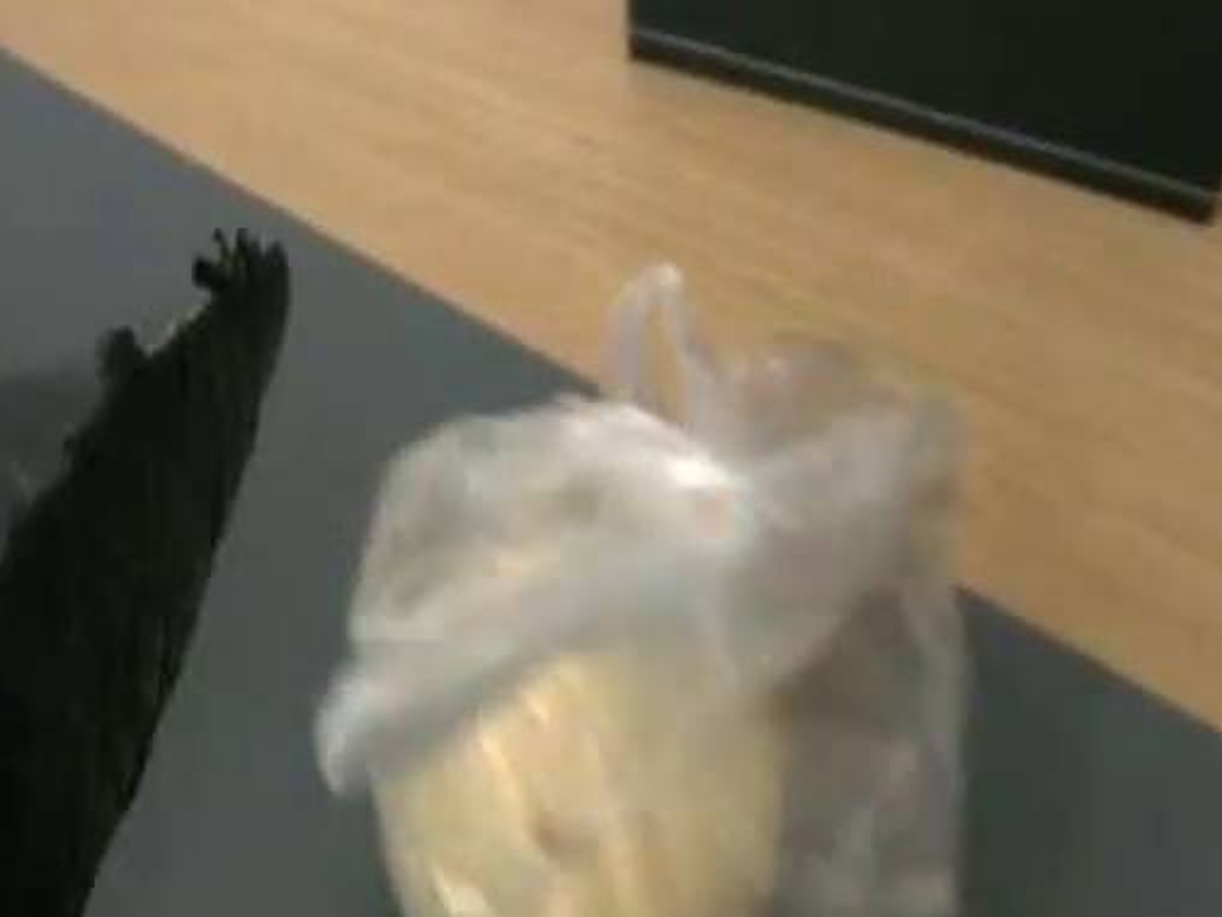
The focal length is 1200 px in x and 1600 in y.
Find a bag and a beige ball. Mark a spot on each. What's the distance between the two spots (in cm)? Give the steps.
Bag: at (648, 702), depth ~ 19.4 cm
Beige ball: at (583, 852), depth ~ 19.5 cm
Offset in the image plane ~ 2.2 cm
Depth offset = 19.5 - 19.4 = 0.1 cm
Distance = sqrt(offset in the image plane**2 + depth offset**2) = sqrt(2.2**2 + 0.1**2) = 2.2 cm
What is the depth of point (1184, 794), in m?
0.252
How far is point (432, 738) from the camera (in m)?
0.201
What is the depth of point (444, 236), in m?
0.367
